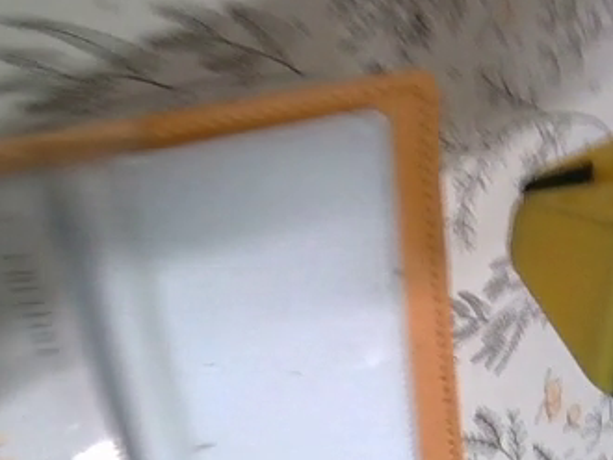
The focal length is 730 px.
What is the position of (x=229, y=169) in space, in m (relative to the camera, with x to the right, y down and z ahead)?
(-0.016, -0.012, 0.153)

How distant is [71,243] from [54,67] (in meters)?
0.03

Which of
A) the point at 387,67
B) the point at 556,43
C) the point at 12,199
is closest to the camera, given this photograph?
the point at 12,199

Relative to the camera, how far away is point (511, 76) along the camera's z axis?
0.22m

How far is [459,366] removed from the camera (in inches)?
8.52

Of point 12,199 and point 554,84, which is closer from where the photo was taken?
point 12,199

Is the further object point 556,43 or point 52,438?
point 556,43

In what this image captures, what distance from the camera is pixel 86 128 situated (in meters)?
0.14

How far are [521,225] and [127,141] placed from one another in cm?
8.0

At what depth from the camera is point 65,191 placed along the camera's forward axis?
0.447 ft

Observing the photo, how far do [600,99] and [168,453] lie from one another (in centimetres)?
19.2

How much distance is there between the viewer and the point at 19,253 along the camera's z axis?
0.13 m

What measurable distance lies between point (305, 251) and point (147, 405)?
4.8 centimetres

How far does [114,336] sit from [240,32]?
6.8 centimetres

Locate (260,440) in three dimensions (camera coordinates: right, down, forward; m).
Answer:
(-0.010, 0.049, 0.165)

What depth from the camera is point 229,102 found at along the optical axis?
0.16 meters

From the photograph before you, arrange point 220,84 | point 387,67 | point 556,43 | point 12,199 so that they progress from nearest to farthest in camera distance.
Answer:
point 12,199 → point 220,84 → point 387,67 → point 556,43

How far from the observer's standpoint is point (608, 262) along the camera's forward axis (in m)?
0.12

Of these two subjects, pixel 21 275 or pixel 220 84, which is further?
pixel 220 84

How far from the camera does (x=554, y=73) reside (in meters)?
0.23

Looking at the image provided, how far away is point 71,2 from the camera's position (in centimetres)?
13.5

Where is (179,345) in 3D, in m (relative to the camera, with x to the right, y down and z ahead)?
(-0.026, 0.024, 0.151)

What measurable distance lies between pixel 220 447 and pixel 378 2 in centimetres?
11.3
